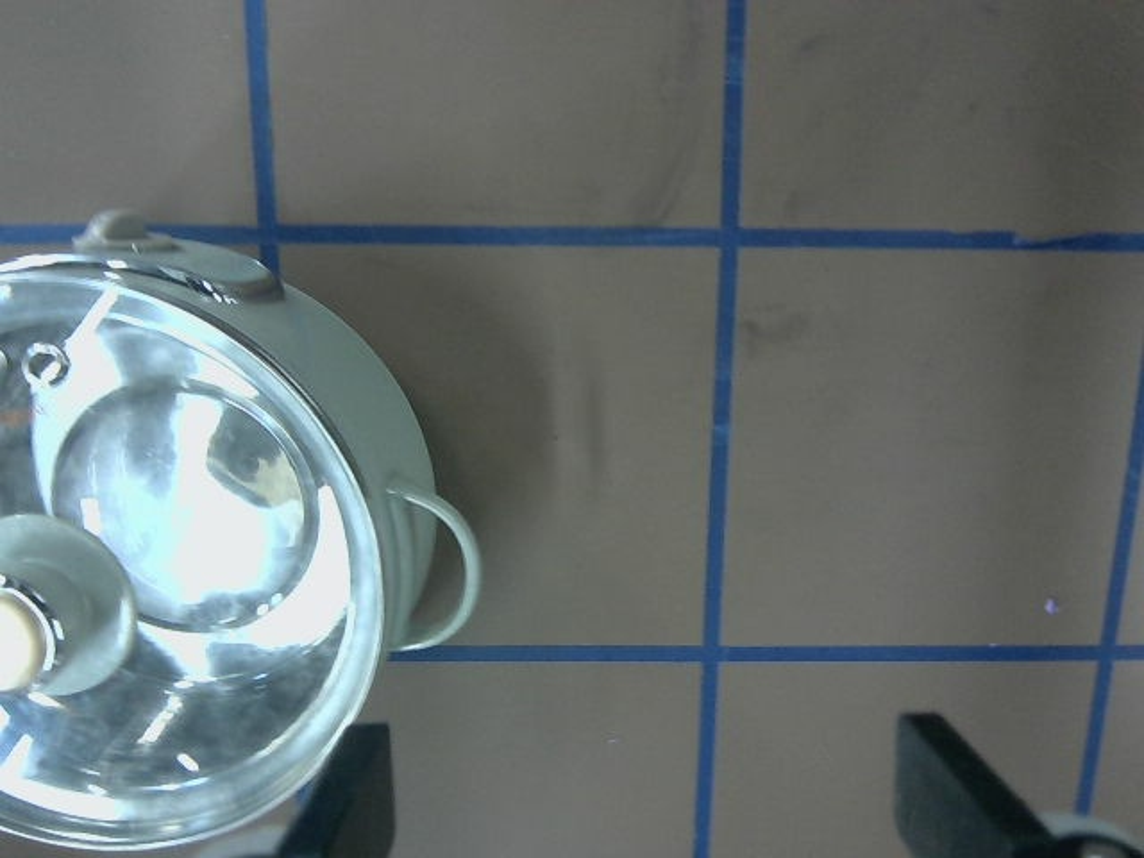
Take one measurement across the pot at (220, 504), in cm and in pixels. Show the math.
Actual size ≈ 24.7 cm
Edge pixels: (240, 254), (240, 823)
Apparent size = 823 - 254 = 569 px
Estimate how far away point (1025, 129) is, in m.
0.426
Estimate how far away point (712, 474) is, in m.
0.462
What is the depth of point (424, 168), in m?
0.426
